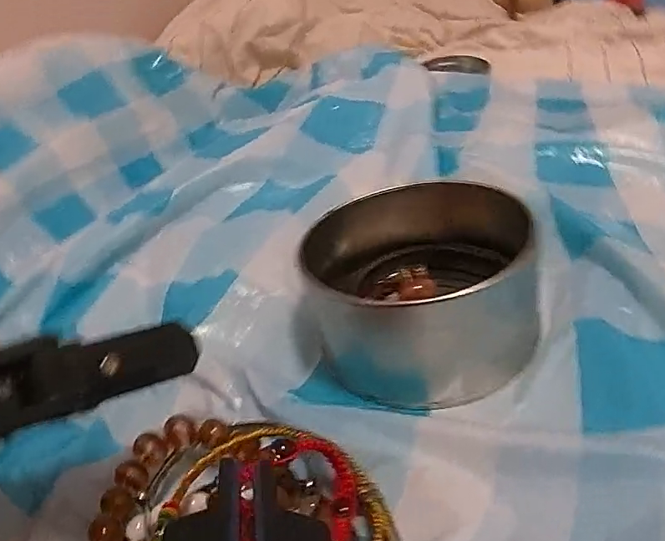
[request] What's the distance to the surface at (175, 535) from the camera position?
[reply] 0.082 m
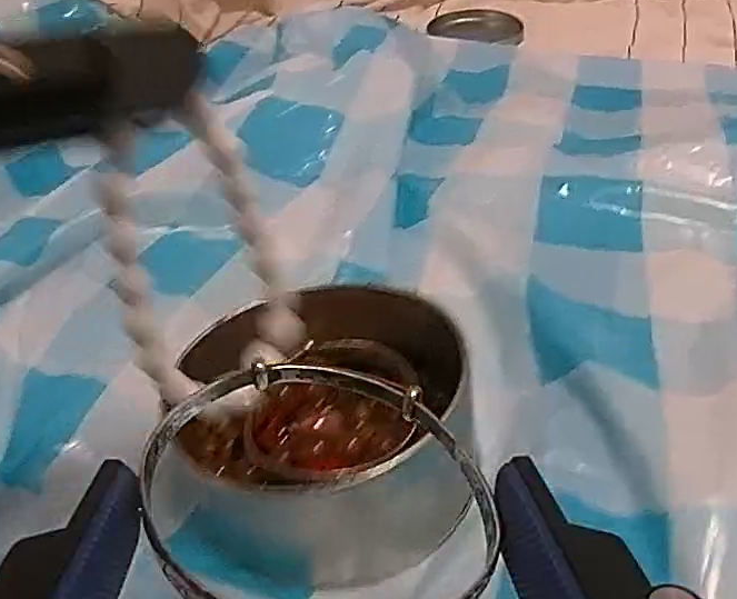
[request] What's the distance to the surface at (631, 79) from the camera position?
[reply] 0.525 m
